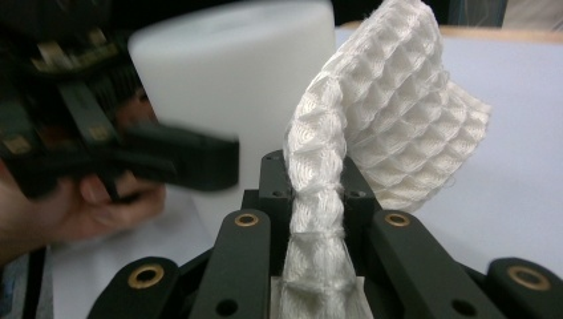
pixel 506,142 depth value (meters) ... 0.21
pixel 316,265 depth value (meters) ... 0.07
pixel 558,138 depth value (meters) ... 0.20
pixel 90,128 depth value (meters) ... 0.13
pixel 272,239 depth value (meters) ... 0.08
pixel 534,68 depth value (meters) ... 0.28
